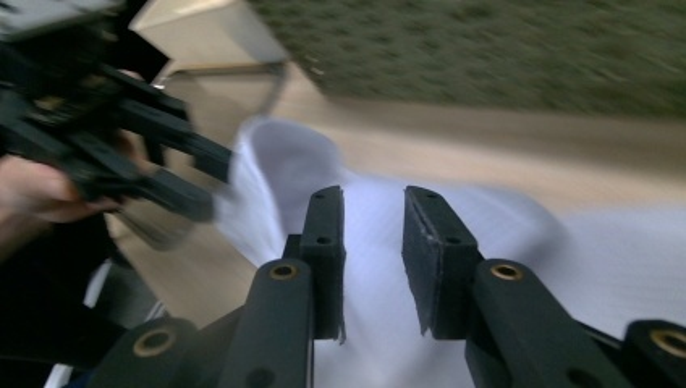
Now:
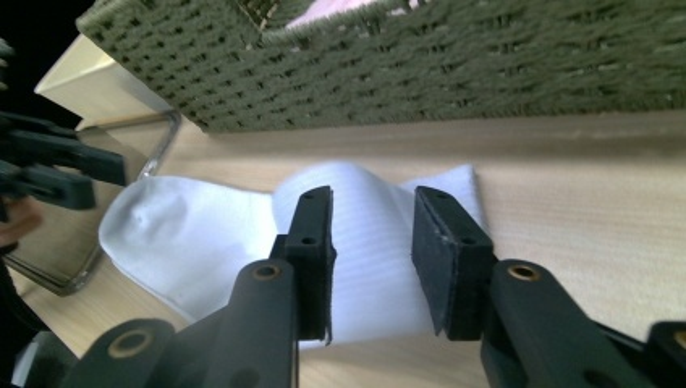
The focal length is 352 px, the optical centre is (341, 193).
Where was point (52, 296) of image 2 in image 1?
[147, 249]
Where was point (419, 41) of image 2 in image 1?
out of view
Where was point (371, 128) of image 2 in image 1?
[575, 119]
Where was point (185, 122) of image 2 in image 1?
[295, 78]
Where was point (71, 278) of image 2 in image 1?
[167, 235]
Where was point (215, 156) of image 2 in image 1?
[335, 123]
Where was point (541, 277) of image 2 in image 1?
on the gripper
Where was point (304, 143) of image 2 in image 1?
[465, 125]
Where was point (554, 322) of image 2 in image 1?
on the gripper
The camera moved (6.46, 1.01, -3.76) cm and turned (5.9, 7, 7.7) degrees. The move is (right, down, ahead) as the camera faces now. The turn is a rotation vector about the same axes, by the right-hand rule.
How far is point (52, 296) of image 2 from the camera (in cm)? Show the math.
Same point in image 1: (147, 249)
Lens distortion: small
Corrected for the turn = (147, 249) rotated by (-5.9, -7, -7.7) degrees = (93, 325)
Shift in x = 93 - 52 = 41 px
Pixels from centre = 93 - 341 = -248 px
Depth = (focal length * move right - pixels from centre * move ahead) / shift = (352 * 6.46 - (-248) * (-3.76)) / 41 = (2273.92 - 932.48) / 41 = 1341.44 / 41 = 32.7 cm
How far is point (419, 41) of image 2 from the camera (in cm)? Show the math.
Same point in image 1: out of view, so can't triangulate
Estimated depth: about 14.7 cm
